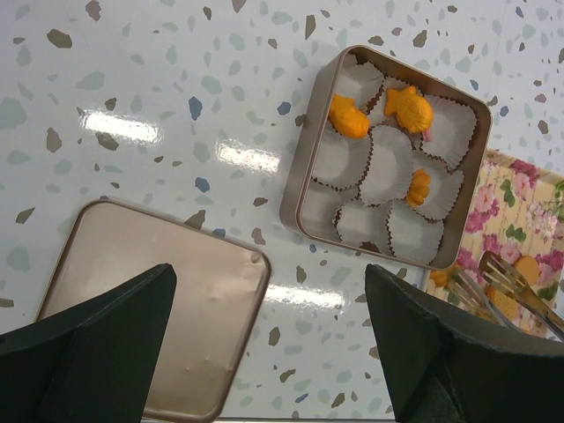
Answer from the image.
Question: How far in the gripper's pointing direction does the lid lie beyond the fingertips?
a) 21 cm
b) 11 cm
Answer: b) 11 cm

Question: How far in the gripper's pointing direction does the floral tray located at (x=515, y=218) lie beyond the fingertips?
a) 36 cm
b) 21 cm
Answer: b) 21 cm

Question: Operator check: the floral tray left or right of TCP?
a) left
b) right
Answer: b) right

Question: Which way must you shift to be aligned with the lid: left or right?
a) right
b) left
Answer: b) left

